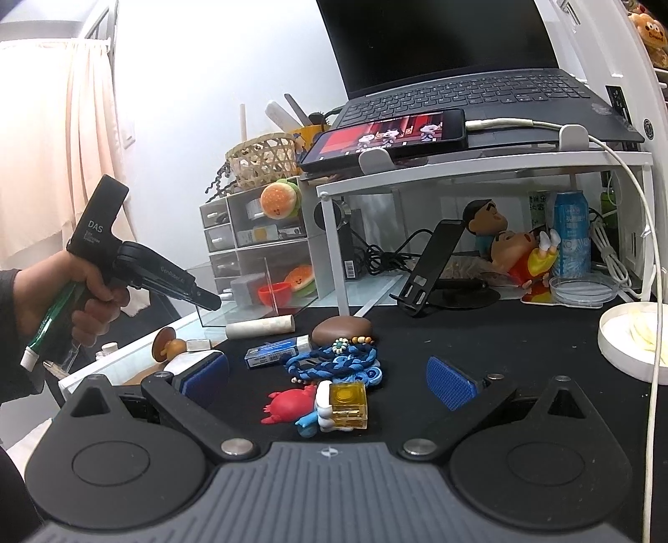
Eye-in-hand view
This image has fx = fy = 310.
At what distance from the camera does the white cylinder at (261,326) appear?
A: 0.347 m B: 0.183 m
A
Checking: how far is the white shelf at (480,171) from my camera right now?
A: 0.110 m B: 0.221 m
B
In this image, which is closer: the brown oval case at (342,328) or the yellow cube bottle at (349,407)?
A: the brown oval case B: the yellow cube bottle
B
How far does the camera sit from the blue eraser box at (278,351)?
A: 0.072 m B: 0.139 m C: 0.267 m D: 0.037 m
C
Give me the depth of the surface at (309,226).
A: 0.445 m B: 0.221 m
A
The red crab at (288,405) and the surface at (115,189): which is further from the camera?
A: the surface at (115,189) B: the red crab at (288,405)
A
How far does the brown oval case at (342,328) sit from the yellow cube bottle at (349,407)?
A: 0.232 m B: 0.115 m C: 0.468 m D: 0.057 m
B
